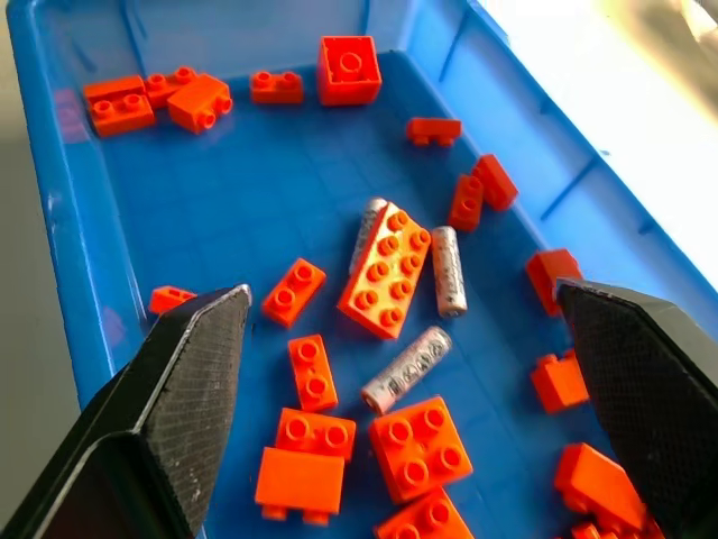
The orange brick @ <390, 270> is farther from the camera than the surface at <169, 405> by 143mm.
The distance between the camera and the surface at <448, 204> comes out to 247mm.
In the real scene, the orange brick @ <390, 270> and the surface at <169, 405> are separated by 150mm, point to point.
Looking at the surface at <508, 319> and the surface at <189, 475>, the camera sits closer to the surface at <189, 475>.
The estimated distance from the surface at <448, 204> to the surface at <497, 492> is 144mm.
